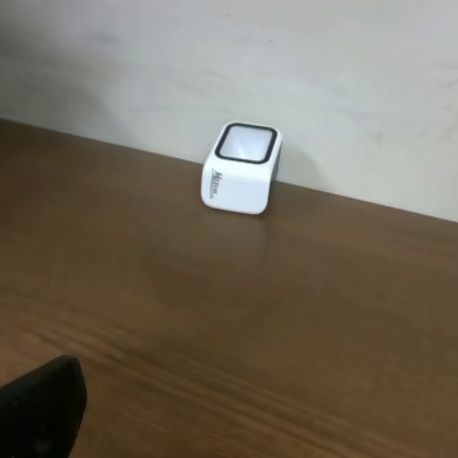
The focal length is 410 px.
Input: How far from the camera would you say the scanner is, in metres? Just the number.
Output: 0.532
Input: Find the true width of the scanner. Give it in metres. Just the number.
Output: 0.094
